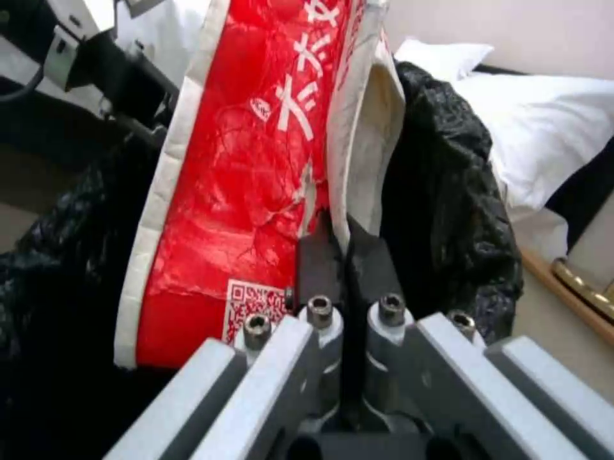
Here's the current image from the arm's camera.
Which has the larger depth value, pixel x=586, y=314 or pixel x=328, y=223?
pixel x=586, y=314
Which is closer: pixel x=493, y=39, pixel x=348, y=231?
pixel x=348, y=231
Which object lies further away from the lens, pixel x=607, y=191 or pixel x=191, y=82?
pixel x=607, y=191
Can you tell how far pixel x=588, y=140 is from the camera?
around 93 centimetres
